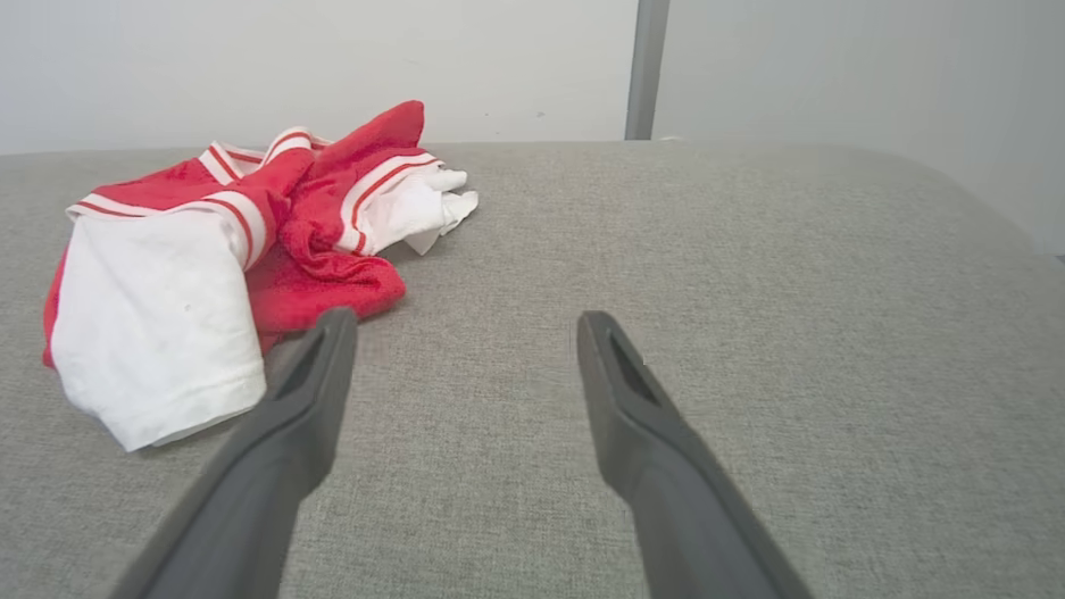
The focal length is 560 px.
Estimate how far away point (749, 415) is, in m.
0.222
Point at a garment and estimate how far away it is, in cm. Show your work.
Location: (286, 215)
Endpoints: (45, 352), (464, 174)
Span in the image = √((464 − 45)² + (352 − 174)²) = 455 px
Physical span ≈ 23.7 cm
Distance from the camera = focal length × physical span / span in the image = 560 × 23.7 / 455 = 29.2 cm
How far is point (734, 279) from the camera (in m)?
0.291
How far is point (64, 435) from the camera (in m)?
0.232
